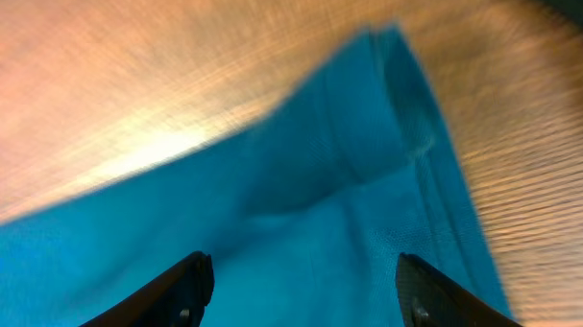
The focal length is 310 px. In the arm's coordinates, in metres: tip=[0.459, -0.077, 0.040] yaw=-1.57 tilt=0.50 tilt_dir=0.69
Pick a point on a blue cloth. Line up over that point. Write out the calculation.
Blue cloth: at (325, 192)
Going straight down, the gripper lands at: (340, 224)
Gap right in the picture: about -0.008 m
Gap up in the picture: about 0.015 m
Picture right, in the arm's axes = (cos(yaw), sin(yaw)) = (cos(-1.57), sin(-1.57)) = (0.001, -1.000)
Picture up, in the arm's axes = (-sin(yaw), cos(yaw)) = (1.000, 0.001)
Move = gap right * picture right + gap up * picture up = -0.008 * (0.001, -1.000) + 0.015 * (1.000, 0.001) = (0.015, 0.008) m
Goal = tip + move = (0.459, -0.077) + (0.015, 0.008) = (0.474, -0.069) m
Length of the move = sqrt(0.015^2 + 0.008^2) = 0.017 m
Lined up before the move (within 0.02 m)? 0.017 < 0.02, so yes
